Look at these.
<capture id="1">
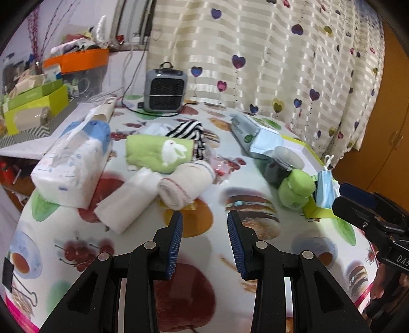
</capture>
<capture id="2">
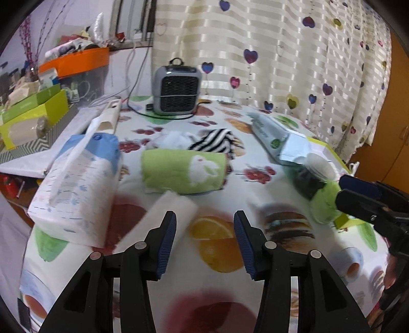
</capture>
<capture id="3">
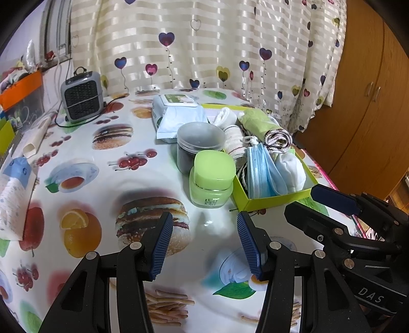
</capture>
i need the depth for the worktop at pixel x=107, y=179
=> 21.2 centimetres
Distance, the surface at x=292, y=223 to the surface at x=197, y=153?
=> 12.7 centimetres
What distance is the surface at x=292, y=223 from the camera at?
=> 10.4 centimetres
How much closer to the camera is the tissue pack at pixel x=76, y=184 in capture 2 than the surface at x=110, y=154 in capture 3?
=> 13.9 centimetres
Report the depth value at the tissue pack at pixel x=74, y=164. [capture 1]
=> 13.7 centimetres
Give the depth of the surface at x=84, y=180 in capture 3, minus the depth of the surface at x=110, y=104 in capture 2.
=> -16.6 centimetres
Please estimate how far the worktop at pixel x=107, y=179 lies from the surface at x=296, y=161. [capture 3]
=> 28.9 centimetres
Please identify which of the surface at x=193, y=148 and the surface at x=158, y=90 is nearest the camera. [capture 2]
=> The surface at x=193, y=148
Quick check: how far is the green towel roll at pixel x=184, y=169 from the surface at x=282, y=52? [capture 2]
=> 62.8 centimetres
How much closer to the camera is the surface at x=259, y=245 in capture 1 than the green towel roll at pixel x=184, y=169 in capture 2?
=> 11.5 centimetres
